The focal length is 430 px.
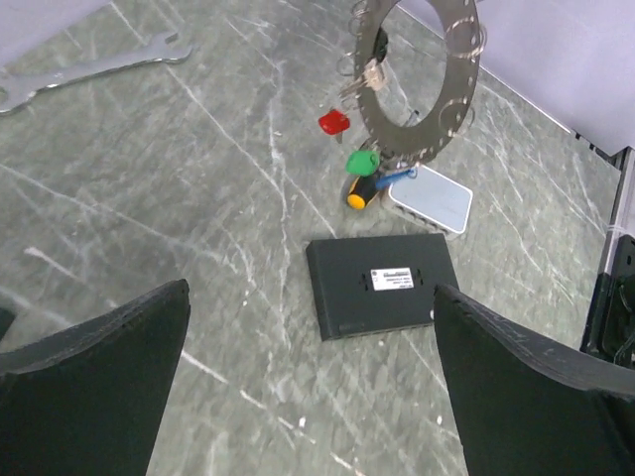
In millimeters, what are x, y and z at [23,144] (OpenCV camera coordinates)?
(-283, -90, 415)

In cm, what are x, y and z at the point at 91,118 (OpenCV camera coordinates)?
(-23.3, -12.3, 44.6)

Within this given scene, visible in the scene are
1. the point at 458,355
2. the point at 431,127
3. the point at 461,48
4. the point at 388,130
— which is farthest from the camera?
the point at 388,130

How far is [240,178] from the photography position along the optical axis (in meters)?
0.469

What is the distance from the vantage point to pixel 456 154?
0.579 m

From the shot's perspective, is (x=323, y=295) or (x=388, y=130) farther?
(x=323, y=295)

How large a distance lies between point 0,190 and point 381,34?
0.361 meters

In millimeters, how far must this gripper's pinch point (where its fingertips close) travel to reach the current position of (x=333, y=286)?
276

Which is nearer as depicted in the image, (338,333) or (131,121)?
(338,333)

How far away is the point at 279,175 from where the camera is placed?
484 mm

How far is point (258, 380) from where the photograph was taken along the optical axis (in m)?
0.391

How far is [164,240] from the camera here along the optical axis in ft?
1.370

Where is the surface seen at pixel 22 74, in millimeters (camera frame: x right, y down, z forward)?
(-301, -167, 441)

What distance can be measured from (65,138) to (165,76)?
0.130 meters

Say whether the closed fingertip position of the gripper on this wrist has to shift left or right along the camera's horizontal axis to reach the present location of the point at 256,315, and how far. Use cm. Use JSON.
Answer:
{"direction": "left", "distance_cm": 5.6}

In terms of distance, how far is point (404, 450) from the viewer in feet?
1.323

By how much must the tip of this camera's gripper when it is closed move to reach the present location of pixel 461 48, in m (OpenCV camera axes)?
(0.087, -0.130, 0.099)

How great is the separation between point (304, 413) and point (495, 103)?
53.0 centimetres

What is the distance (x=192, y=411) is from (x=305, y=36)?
48.5 cm

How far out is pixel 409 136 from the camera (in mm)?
307

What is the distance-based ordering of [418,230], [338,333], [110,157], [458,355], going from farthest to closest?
[418,230], [110,157], [338,333], [458,355]

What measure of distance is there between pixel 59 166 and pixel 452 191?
0.428m

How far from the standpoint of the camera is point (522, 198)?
58.2 centimetres

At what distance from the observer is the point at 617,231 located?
2.003ft

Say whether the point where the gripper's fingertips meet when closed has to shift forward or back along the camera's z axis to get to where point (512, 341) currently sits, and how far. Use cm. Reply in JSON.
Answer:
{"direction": "back", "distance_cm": 5.8}

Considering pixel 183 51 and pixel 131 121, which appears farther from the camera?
pixel 183 51

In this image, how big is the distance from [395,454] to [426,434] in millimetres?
39
